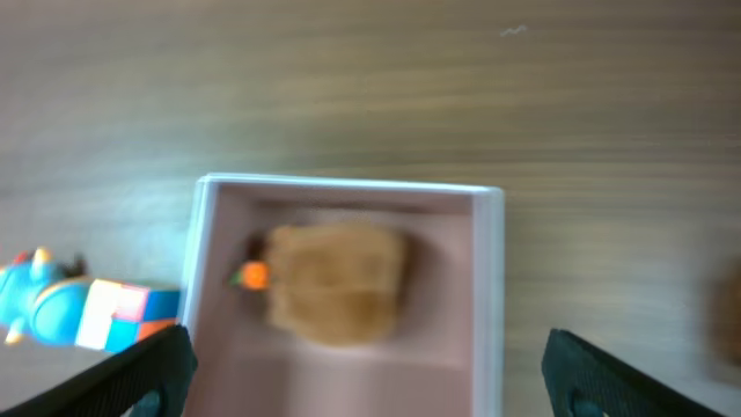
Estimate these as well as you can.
the brown plush located at 336,262 left-right offset (centimetres; use signs: + is right): -2.1
gripper advance to level with the brown plush located at 336,262 (centimetres): 14.1
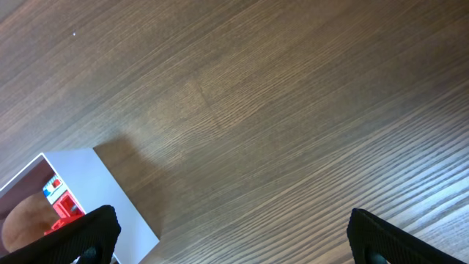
the brown plush located at 31,218 left-right offset (centimetres; count right as positive): -27.3
gripper advance to level with the brown plush located at 31,218 (centimetres): 16.7
